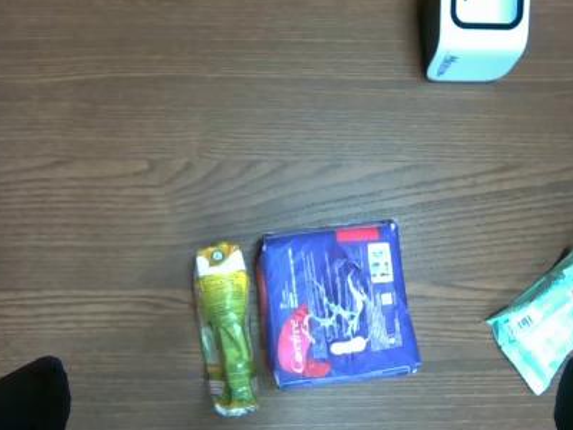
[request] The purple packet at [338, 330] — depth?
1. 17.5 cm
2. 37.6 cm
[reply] 2.
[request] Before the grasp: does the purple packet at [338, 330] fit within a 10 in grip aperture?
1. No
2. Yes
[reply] 2.
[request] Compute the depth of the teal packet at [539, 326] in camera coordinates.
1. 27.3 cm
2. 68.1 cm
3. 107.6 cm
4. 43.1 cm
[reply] 4.
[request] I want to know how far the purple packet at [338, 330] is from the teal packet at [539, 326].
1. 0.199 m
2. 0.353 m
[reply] 1.
